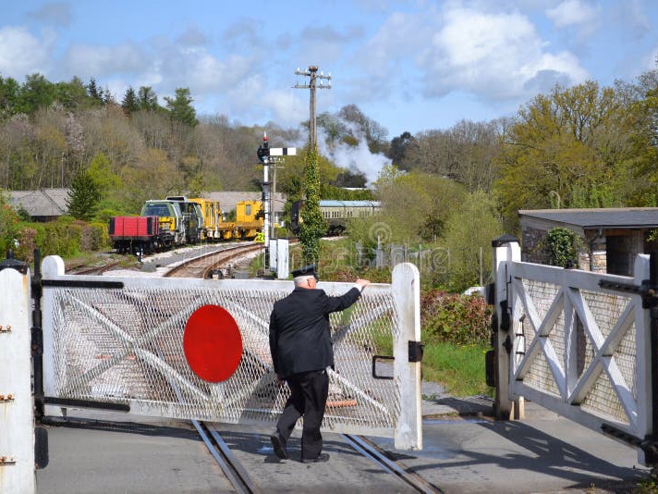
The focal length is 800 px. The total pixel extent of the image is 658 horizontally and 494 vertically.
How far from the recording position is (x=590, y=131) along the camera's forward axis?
47.0 metres

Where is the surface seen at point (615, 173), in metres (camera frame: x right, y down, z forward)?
(15.71, -4.02, 43.82)

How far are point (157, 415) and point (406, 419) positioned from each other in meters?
2.31

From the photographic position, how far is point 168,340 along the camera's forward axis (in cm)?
714

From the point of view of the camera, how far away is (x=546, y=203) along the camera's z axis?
1742 inches

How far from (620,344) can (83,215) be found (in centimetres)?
4892

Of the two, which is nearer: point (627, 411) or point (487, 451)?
point (627, 411)

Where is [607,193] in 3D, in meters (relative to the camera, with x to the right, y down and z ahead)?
(13.13, -2.50, 37.70)

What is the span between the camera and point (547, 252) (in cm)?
2208

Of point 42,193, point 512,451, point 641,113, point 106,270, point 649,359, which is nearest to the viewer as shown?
point 649,359

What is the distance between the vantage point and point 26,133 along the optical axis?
260 feet

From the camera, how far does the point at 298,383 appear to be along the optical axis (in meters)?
6.38

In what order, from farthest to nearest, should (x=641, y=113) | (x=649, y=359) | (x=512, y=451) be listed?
(x=641, y=113) > (x=512, y=451) > (x=649, y=359)

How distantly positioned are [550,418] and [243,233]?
51831mm

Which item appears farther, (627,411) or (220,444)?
(220,444)

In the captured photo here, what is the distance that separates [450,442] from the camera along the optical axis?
23.4 feet

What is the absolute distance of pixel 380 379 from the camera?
6.46m

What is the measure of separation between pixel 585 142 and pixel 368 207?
13328mm

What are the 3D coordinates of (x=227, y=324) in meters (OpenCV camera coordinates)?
(-0.88, 0.67, 6.93)

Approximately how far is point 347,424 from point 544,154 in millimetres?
41108

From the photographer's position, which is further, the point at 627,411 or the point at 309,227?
the point at 309,227

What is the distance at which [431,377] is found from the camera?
34.0 ft

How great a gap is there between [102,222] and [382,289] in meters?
46.5
